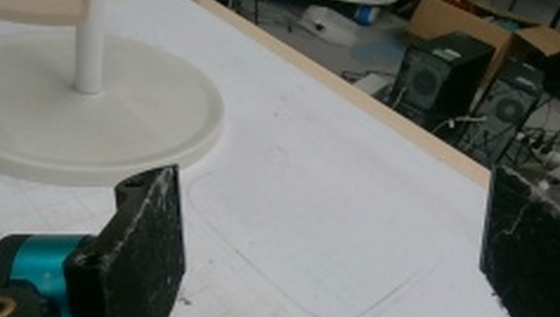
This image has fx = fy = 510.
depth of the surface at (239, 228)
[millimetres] 318 mm
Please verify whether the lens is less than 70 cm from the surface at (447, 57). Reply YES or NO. NO
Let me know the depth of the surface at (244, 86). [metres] 0.482 m
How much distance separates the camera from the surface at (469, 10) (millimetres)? 2787 mm
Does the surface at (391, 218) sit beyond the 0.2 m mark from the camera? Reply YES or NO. YES
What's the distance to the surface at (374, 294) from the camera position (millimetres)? 297 mm
